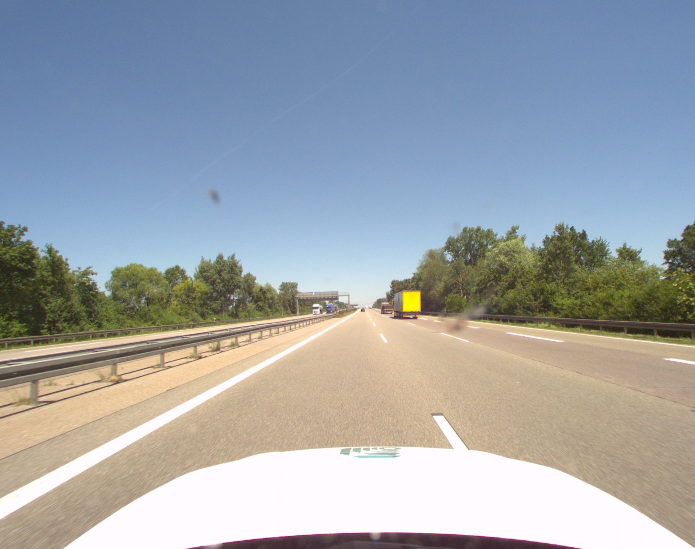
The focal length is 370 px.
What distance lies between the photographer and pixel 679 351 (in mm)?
11598

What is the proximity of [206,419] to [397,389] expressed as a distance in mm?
3352

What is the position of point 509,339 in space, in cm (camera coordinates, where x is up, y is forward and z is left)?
(-307, 1720, -773)

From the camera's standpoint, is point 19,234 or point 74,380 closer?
point 74,380

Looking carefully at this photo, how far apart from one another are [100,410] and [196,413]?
1.60 m

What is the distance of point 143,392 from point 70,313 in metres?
36.4

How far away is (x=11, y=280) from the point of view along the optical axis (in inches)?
1210

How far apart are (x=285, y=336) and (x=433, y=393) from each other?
16160 mm

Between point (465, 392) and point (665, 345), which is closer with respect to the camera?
point (465, 392)

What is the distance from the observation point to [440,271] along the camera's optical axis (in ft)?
258

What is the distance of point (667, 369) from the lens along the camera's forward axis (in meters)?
8.30

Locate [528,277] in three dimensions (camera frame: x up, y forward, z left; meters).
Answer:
(-0.37, 41.65, -20.69)

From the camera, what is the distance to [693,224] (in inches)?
2864

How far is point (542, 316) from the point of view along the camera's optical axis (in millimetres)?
31377

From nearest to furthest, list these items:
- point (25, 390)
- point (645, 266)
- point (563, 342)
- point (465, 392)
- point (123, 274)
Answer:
point (465, 392)
point (25, 390)
point (563, 342)
point (645, 266)
point (123, 274)

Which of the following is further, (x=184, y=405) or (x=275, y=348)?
(x=275, y=348)

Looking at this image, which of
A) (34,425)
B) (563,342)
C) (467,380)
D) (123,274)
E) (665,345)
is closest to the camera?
(34,425)

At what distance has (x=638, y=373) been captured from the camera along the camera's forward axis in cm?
785

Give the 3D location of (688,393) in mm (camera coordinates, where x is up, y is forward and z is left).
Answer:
(-2024, 6033, -5904)

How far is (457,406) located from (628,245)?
97.4 feet

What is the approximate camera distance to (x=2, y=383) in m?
5.65

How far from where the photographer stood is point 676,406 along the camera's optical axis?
5.18 m

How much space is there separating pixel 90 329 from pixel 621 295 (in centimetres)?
4562
